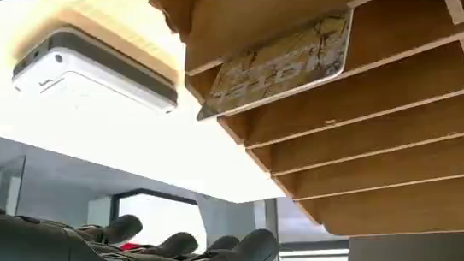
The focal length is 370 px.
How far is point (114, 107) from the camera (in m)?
0.312
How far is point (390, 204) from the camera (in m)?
0.196
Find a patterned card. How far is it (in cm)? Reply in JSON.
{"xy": [278, 67], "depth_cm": 12.3}
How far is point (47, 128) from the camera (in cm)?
42.5
